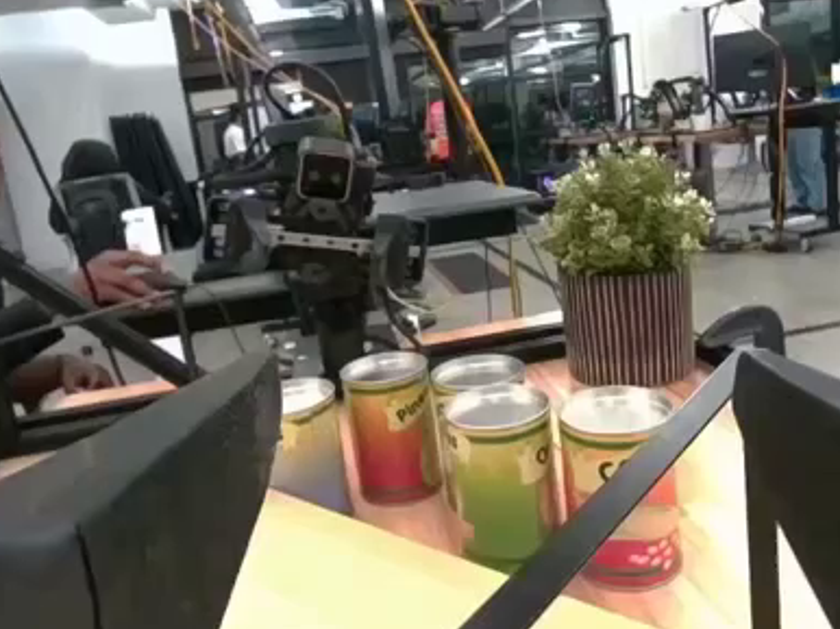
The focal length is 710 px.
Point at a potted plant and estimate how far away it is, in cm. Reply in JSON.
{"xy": [627, 220], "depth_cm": 66.0}
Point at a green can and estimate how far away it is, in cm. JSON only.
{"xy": [497, 436], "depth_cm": 42.0}
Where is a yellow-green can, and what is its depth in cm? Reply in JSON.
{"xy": [473, 371], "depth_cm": 50.4}
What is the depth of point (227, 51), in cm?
466.0
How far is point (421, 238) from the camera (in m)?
0.613
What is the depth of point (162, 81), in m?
4.891
